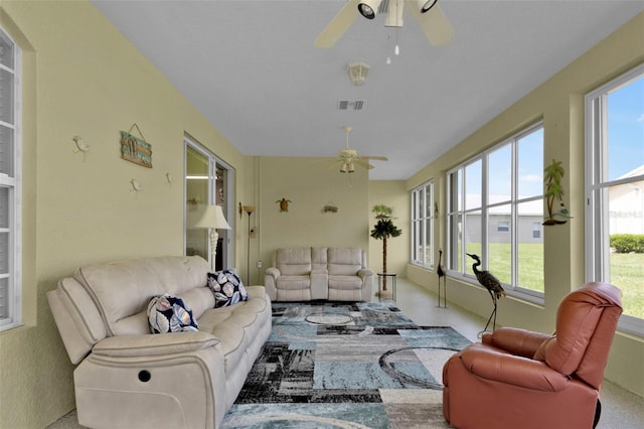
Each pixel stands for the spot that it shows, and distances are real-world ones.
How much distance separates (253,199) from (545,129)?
5286mm

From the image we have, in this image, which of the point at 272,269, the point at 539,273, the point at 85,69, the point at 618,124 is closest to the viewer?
the point at 85,69

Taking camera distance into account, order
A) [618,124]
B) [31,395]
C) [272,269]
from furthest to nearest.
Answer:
[272,269]
[618,124]
[31,395]

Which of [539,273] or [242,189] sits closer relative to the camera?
[539,273]

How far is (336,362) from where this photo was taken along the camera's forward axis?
10.9 ft

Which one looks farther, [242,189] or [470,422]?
[242,189]

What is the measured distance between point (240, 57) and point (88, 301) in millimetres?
2312

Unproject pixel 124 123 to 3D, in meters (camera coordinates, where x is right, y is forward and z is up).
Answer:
(-1.63, 3.00, 0.75)

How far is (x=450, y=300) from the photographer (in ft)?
20.9

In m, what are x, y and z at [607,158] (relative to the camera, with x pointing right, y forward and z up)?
(2.48, 3.17, 0.49)

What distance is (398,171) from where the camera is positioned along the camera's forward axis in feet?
29.4

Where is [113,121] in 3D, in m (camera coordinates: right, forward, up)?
(-1.63, 2.85, 0.73)

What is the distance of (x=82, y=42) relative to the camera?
2.49 m

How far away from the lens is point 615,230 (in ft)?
10.0

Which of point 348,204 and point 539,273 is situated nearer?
point 539,273

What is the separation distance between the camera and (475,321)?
4879 millimetres

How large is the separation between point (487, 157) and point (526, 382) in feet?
13.5

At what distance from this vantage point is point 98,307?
2.11m

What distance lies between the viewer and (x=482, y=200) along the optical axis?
5.54 m

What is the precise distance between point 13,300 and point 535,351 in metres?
3.07

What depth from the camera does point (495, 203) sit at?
5.17 metres

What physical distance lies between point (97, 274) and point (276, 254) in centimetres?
481

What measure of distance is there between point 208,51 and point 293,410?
9.54 feet
